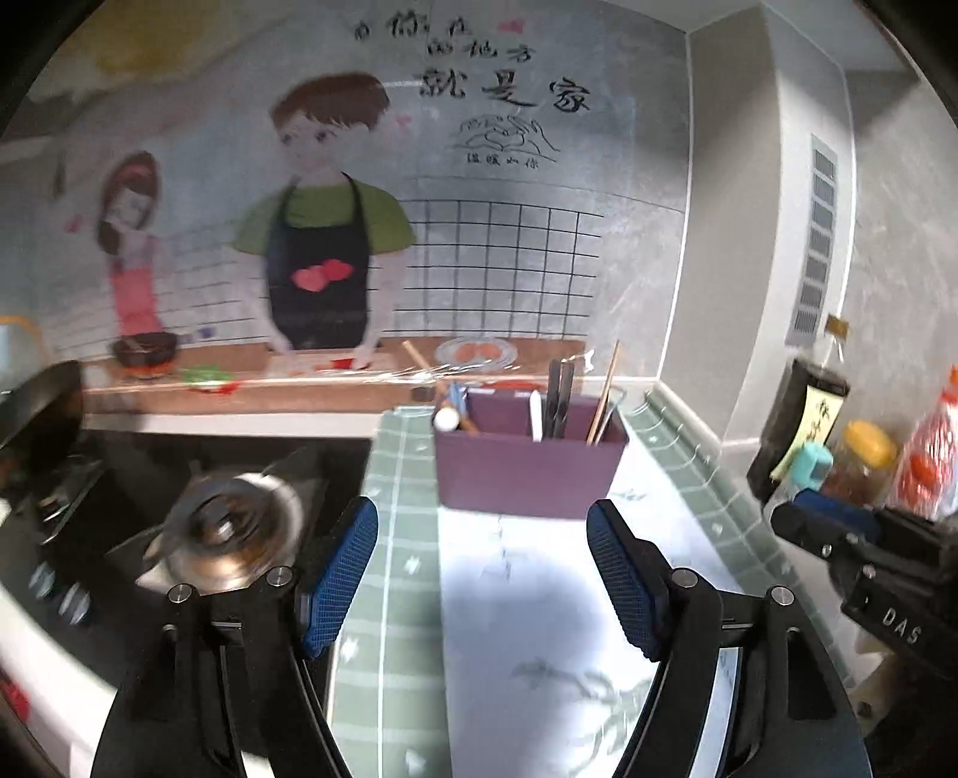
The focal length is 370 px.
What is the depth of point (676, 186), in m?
0.428
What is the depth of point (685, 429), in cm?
48.0
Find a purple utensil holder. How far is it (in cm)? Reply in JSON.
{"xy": [490, 471], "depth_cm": 35.2}
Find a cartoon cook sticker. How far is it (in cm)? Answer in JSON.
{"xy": [317, 236], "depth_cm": 42.8}
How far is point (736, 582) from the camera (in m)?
0.285
